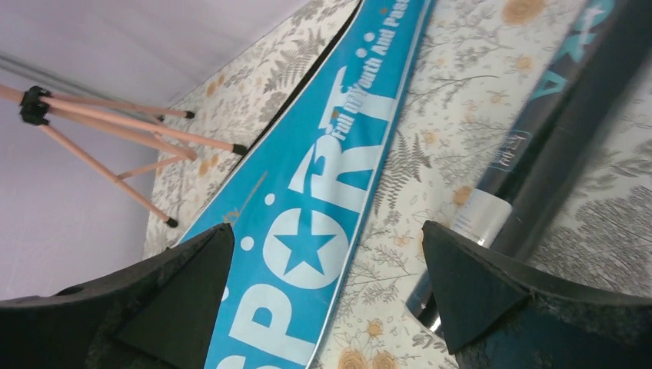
(1) Which way should the end effector shift to line up with the long blue fabric bag at 297,190, left or right?
A) right
B) left
Solution: B) left
(2) Measured only along the gripper's pointing direction, how far away from the fingertips is the long blue fabric bag at 297,190?
A) 8.7 cm
B) 18.3 cm
Solution: B) 18.3 cm
